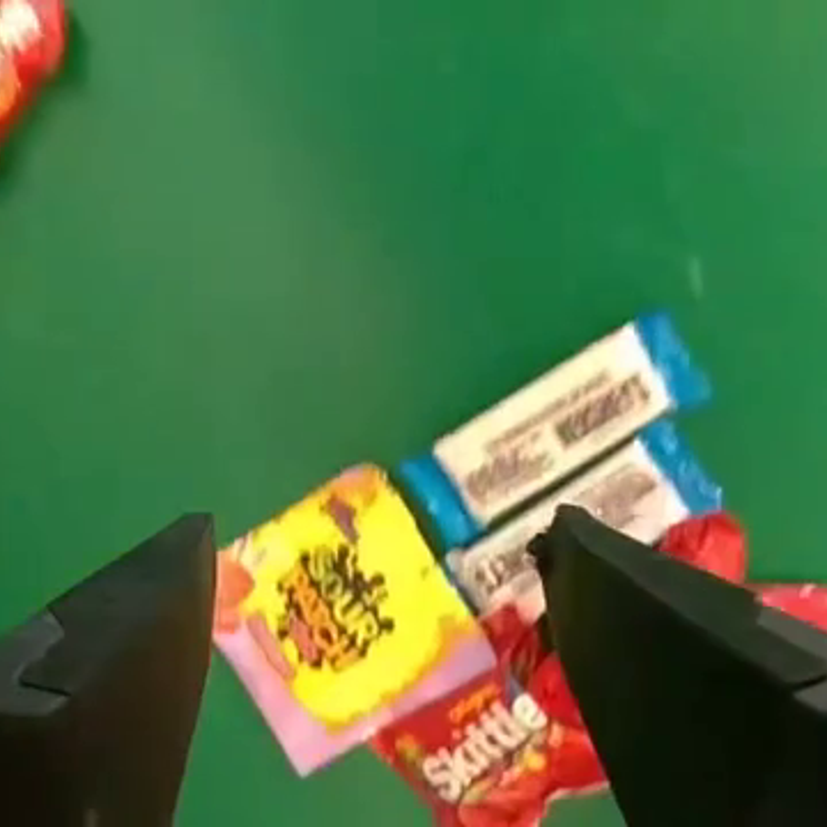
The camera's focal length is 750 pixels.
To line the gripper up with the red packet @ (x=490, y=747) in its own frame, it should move 44 millimeters to the right and 127 millimeters down.
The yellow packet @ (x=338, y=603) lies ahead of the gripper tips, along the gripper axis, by 114 millimeters.
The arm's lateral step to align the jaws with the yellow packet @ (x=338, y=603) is 4 millimeters to the left.
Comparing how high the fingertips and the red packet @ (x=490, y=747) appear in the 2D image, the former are higher.
